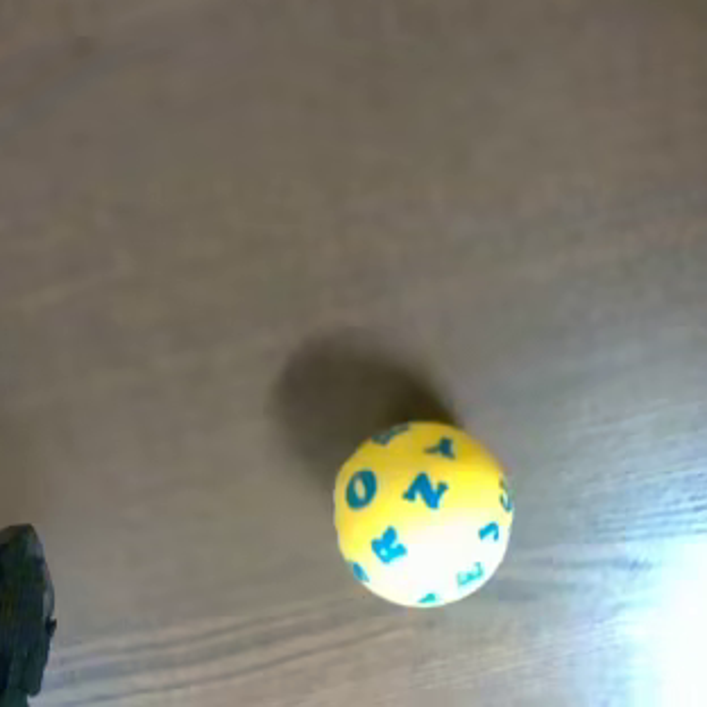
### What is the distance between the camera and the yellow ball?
9.7 in

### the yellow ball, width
2.4 in

